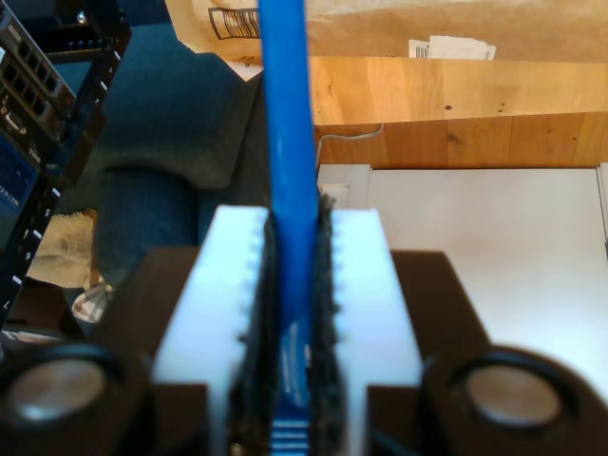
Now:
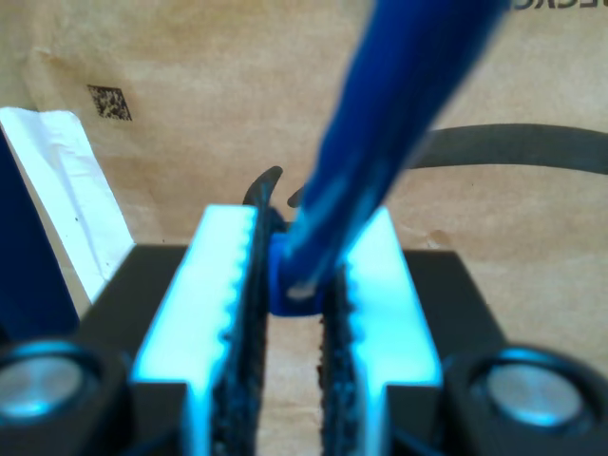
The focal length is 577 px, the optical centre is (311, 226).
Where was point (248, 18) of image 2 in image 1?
out of view
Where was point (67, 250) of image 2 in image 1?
out of view
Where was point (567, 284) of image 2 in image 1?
out of view
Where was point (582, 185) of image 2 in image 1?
out of view
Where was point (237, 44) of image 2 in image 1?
out of view
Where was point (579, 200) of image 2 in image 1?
out of view
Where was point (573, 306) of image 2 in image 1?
out of view
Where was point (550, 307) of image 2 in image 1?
out of view
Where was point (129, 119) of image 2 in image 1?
out of view
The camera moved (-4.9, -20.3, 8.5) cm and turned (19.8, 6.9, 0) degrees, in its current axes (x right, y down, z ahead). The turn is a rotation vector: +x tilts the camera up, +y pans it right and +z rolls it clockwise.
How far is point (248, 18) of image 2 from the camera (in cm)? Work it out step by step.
Match in image 1: out of view, so can't triangulate
Estimated depth ≈ 25.4 cm
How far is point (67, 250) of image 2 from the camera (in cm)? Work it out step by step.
Match in image 1: out of view, so can't triangulate
Estimated depth ≈ 35.6 cm
